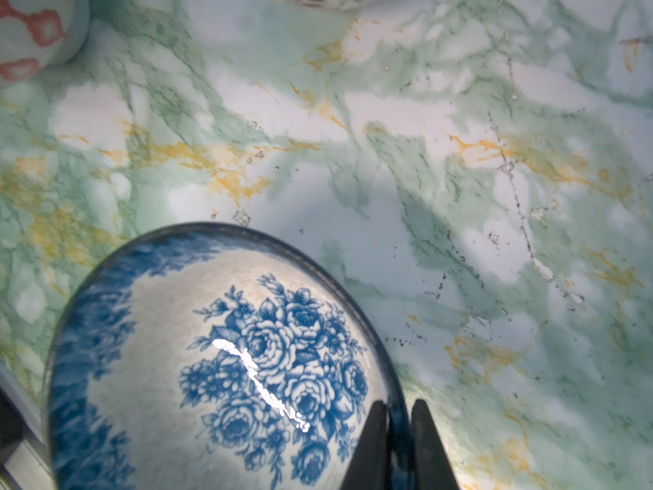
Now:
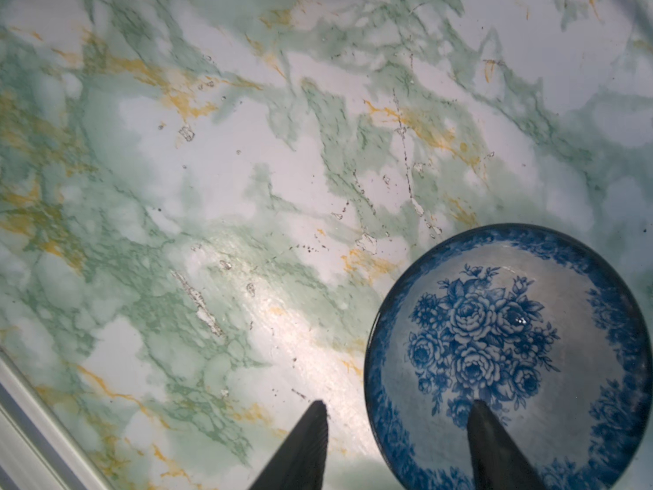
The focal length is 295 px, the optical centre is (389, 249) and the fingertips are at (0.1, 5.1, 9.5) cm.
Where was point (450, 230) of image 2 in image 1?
[596, 296]
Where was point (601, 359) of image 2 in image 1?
out of view
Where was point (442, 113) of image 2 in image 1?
[565, 131]
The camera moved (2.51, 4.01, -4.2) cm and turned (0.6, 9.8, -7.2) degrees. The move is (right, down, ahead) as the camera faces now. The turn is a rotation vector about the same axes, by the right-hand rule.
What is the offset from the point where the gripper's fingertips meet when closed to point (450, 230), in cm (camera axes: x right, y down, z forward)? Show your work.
In image 1: (596, 296)
Lens distortion: small
Corrected for the turn = (596, 296) rotated by (-0.6, -9.8, 7.2) degrees = (522, 315)
Disparity in y = 315 - 230 = 85 px
Pixels from centre = 315 - 249 = 66 px
Depth = (focal length * move down - pixels from centre * move ahead) / disparity = (295 * 4.01 - 66 * (-4.2)) / 85 = (1182.95 - (-277.2)) / 85 = 1460.15 / 85 = 17.2 cm
Right of the camera = (x - centre x) * depth / focal length = (450 - 389) * 17.2 / 295 = 3.6 cm
Down from the camera = (y - centre y) * depth / focal length = (230 - 249) * 17.2 / 295 = -1.1 cm
Offset = (right, down, depth) - fingertips = (3.6, -1.1, 17.2) - (0.1, 5.1, 9.5) = (3.5, -6.2, 7.7) cm
Would closing now pinch that exact spot? no
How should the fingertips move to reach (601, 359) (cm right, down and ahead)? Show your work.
In image 1: out of view, so can't triangulate
Estimated depth ≈ 13.9 cm
Right of the camera ≈ 10.0 cm
Down from the camera ≈ 4.9 cm
Offset = (right, down, depth) - fingertips = (10.0, 4.9, 13.9) - (0.1, 5.1, 9.5) = (9.9, -0.2, 4.4) cm
Would closing now pinch that exact spot? no
